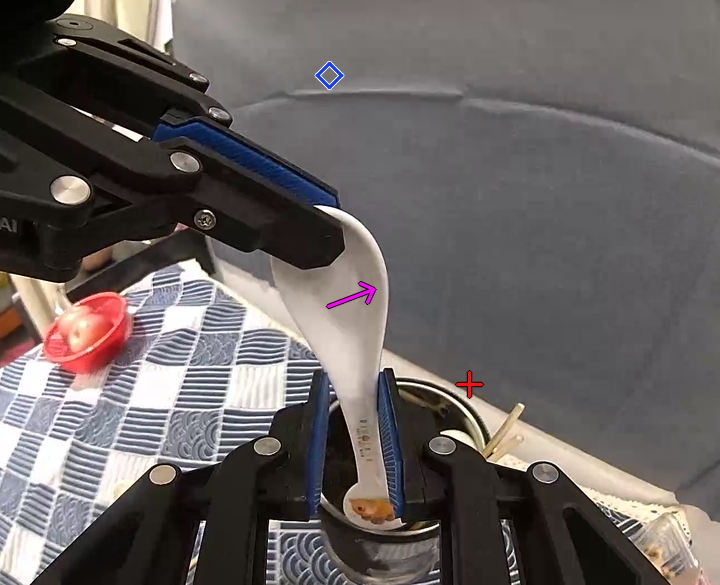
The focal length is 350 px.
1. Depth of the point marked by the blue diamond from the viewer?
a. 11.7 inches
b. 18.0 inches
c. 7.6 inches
a
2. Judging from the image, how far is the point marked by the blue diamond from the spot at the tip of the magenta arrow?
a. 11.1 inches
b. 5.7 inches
a
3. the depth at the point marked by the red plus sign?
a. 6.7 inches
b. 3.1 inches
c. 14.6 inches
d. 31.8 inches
c
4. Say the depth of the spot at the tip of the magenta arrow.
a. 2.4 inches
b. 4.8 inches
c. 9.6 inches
b
